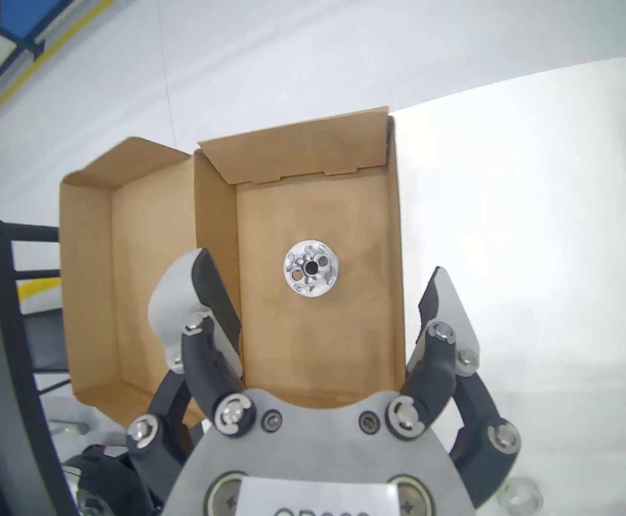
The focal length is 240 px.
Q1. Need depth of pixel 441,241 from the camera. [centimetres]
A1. 25.2 centimetres

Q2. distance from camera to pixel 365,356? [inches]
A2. 11.0 inches

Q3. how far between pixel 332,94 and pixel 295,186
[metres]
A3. 0.622 metres

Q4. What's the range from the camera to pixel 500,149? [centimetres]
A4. 23.1 centimetres

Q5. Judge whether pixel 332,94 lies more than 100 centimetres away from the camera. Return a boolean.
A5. False

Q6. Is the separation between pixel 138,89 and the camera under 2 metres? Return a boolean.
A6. True

